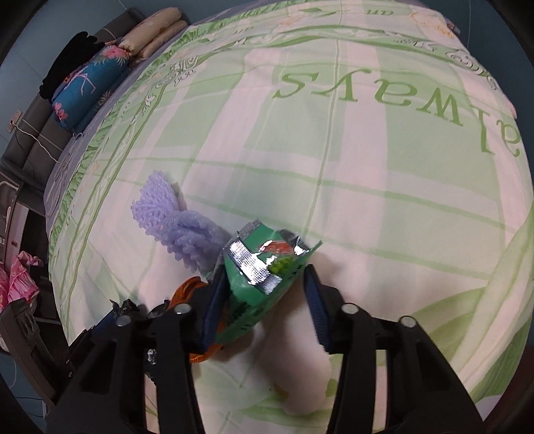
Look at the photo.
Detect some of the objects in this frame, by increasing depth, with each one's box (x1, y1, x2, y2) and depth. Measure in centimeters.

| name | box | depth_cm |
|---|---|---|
| orange wrapper | [168, 276, 224, 363] | 12.7 |
| purple mesh sponge | [131, 171, 230, 275] | 14.2 |

